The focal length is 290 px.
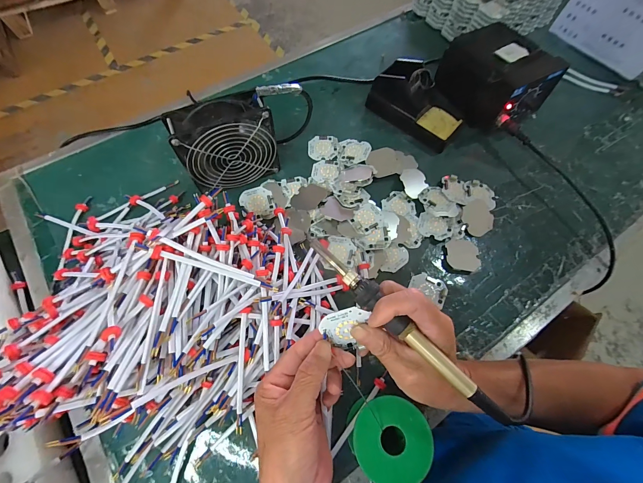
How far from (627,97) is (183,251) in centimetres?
76.6

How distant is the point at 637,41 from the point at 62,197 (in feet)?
3.090

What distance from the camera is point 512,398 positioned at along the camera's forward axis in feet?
0.856

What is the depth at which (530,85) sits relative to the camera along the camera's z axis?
41.8cm

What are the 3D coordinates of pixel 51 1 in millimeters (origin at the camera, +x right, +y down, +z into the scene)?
(-1487, -1317, 1606)

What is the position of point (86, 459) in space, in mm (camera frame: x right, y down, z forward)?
(-238, 220, 295)

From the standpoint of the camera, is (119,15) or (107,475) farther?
(119,15)

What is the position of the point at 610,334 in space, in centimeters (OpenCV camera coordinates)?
(109.0, 34.9, 110.3)

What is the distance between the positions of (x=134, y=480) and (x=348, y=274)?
299mm

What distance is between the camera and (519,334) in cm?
35.7

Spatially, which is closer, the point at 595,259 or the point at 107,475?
the point at 107,475

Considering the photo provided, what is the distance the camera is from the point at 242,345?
29.4 centimetres

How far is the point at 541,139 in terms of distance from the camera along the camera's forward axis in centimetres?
47.8

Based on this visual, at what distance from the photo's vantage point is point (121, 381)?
9.35 inches

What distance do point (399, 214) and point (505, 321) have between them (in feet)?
0.624

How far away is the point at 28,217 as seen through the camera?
400mm

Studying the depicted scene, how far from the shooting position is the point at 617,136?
485 millimetres

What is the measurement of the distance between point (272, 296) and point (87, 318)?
16.4cm

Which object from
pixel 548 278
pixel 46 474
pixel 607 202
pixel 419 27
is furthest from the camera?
pixel 419 27

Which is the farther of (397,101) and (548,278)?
(397,101)

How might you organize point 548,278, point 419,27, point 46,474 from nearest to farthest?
point 46,474
point 548,278
point 419,27

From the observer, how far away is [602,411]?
262mm

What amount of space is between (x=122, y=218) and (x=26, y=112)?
5.510 ft
